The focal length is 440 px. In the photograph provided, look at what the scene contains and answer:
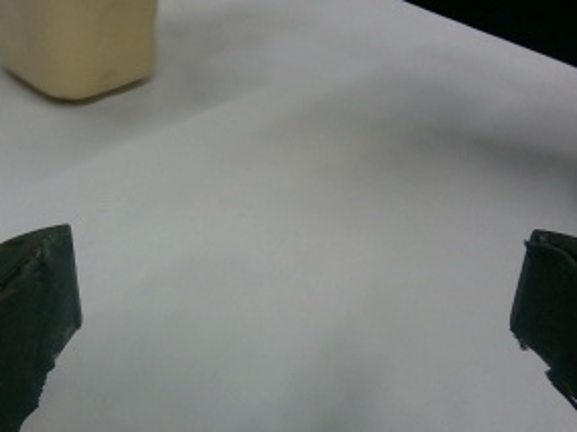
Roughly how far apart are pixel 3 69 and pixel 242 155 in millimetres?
170

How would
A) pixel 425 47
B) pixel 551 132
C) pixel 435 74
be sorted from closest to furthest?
pixel 551 132 < pixel 435 74 < pixel 425 47

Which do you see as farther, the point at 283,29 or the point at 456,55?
the point at 456,55

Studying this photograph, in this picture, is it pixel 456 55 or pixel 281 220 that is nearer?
pixel 281 220

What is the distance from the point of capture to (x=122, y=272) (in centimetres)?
18.0

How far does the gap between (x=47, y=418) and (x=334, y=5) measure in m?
0.492

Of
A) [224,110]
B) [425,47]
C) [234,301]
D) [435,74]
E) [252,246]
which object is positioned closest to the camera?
[234,301]

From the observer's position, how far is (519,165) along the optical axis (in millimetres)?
321

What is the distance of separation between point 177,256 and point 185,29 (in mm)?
259

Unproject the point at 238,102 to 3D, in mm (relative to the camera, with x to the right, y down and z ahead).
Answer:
(-35, -78, 305)

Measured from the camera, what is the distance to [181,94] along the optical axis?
11.69 inches

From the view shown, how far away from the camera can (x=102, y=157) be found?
0.231 m

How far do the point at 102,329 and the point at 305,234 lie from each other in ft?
0.347

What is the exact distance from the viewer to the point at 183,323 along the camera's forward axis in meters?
0.170

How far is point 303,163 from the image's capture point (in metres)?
0.267

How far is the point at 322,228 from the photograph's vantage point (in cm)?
22.8

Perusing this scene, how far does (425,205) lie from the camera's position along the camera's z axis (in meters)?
0.262

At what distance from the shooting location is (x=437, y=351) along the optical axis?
0.188 meters

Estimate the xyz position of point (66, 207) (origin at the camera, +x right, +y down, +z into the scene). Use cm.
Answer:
(-10.4, -0.4, 19.9)

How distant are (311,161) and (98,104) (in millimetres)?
137

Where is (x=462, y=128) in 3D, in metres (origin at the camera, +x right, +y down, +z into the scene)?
(0.130, -0.066, 0.345)

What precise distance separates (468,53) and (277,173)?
32.1 centimetres
